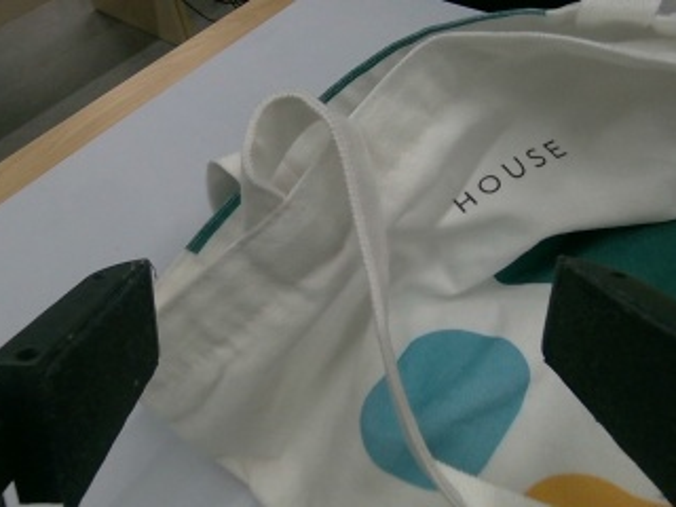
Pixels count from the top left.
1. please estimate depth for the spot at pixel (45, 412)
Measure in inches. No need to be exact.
Around 2 in.
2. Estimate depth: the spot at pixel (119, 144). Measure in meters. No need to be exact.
Around 0.37 m.
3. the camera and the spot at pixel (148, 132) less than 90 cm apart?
Yep.
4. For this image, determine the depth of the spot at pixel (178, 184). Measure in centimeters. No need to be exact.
Around 34 cm.
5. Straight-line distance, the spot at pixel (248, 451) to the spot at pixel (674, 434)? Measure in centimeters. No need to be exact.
Around 19 cm.
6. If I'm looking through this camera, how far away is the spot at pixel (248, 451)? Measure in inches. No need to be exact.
Around 9 in.
